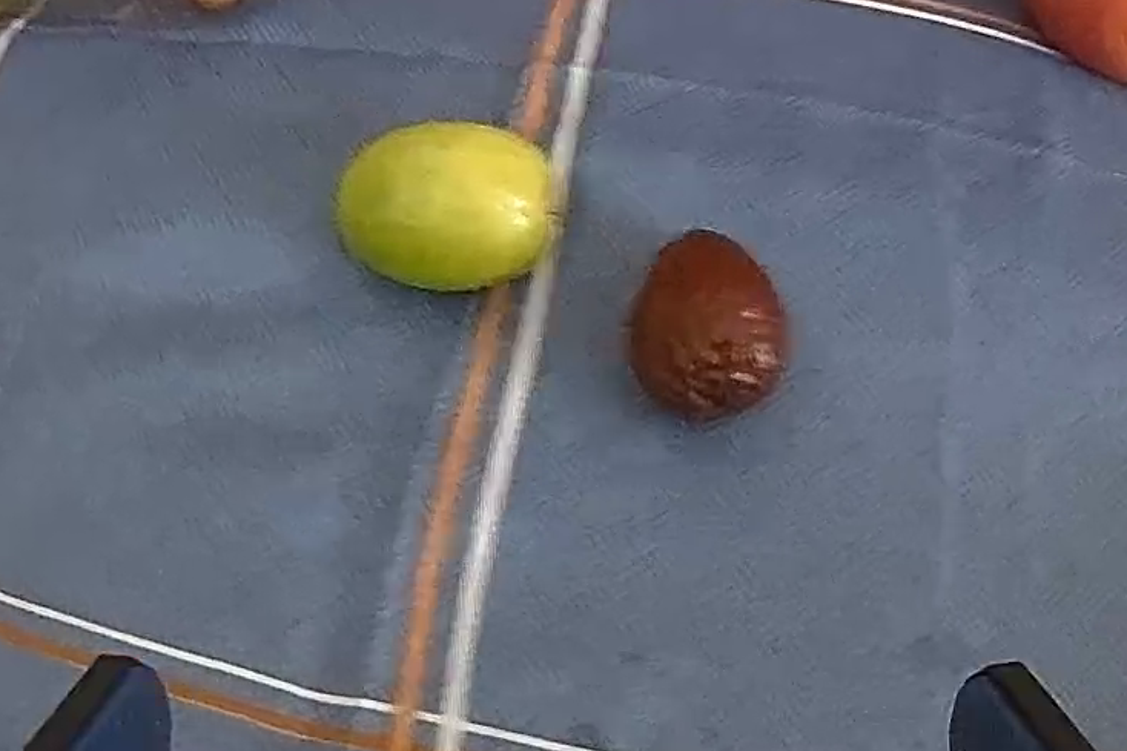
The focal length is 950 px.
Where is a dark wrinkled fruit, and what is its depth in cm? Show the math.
Pixel: (710, 335)
Edge pixels: (672, 412), (747, 253)
Span in the image = √((747 − 672)² + (412 − 253)²) = 176 px
True span ≈ 3.7 cm
Distance from the camera = focal length × true span / span in the image = 950 × 3.7 / 176 = 20.0 cm
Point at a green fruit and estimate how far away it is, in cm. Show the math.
Pixel: (438, 203)
Edge pixels: (337, 207), (550, 207)
Span in the image = 550 − 337 = 213 px
True span ≈ 4.7 cm
Distance from the camera = focal length × true span / span in the image = 950 × 4.7 / 213 = 21.0 cm
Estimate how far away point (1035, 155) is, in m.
0.229
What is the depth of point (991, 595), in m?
0.185
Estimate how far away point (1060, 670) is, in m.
0.177
